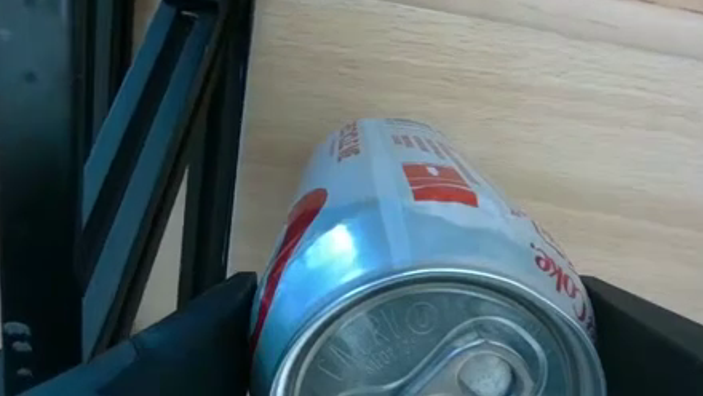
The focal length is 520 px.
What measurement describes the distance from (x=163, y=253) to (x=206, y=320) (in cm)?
19.4

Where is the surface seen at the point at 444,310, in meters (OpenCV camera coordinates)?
(0.014, 0.017, 0.075)

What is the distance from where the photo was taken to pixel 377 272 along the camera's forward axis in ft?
0.241

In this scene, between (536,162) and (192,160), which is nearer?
(536,162)

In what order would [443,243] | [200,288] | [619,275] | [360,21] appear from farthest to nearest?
[200,288] → [619,275] → [360,21] → [443,243]

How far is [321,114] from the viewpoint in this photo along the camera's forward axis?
0.198 meters

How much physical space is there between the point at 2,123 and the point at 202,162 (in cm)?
15.5

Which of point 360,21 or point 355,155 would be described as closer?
point 355,155

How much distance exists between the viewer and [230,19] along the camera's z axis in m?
0.179

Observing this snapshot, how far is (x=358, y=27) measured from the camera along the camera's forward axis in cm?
18.8

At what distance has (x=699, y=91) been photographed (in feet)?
0.630

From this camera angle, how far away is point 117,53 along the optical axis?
220 mm

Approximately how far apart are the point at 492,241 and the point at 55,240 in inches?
2.47

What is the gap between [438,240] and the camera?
77 millimetres

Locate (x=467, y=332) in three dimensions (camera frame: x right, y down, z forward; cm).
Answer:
(1.7, 2.0, 7.6)

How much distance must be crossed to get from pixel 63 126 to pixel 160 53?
0.103 metres

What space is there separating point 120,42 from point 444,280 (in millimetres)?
200

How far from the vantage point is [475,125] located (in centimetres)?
19.8

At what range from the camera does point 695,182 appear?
0.663 feet

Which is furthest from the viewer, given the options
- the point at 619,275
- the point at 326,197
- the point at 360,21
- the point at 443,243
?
the point at 619,275

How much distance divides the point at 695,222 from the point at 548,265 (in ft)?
0.548

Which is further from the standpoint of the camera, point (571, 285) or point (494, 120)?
point (494, 120)

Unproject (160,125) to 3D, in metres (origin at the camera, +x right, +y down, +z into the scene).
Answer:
(-0.054, -0.021, 0.149)
